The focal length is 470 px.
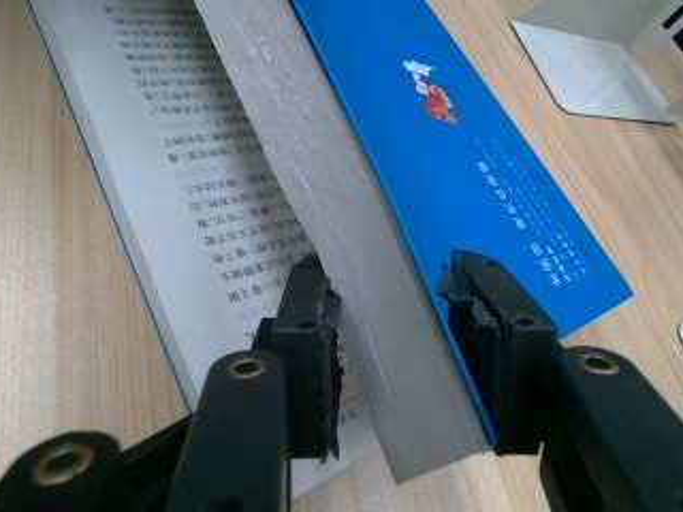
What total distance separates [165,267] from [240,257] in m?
0.02

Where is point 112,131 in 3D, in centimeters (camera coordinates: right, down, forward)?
(-8.1, -4.4, 16.6)

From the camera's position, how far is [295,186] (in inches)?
3.72

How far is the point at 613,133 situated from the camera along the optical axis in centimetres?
30.4

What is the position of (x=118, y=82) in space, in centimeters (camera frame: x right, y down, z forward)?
(-8.4, -6.6, 17.7)

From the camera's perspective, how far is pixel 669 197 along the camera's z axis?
0.29 meters

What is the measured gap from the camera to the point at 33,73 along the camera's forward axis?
166 millimetres

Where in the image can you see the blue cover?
[498, 161]

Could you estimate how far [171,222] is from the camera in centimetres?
15.7

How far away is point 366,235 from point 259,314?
71mm

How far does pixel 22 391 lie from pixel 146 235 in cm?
5.5

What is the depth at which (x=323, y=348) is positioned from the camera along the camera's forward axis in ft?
0.24

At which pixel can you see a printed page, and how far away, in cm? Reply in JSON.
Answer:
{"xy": [167, 137], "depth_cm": 17.3}

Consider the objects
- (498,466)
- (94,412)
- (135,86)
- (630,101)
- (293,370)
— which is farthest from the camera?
(630,101)

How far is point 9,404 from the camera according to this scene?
0.386ft

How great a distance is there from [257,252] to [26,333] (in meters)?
0.07

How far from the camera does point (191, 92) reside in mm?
187

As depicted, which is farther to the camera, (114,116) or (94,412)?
(114,116)

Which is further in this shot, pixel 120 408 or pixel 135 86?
pixel 135 86
